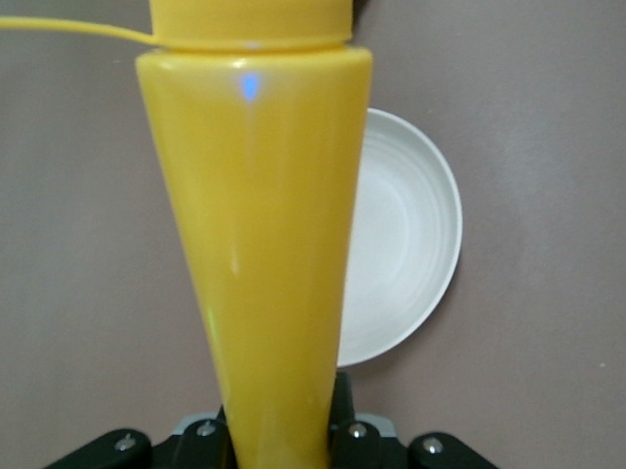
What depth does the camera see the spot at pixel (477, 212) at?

Around 0.315 meters.

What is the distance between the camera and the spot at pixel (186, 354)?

Around 0.372 meters.

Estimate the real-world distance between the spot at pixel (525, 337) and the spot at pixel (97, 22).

Around 0.570 meters.

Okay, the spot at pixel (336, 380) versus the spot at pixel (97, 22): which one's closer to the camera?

The spot at pixel (336, 380).

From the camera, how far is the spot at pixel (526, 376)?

Around 0.277 meters.

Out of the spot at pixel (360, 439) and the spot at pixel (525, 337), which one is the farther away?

The spot at pixel (525, 337).

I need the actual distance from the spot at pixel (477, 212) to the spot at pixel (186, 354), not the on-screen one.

Around 0.260 meters.

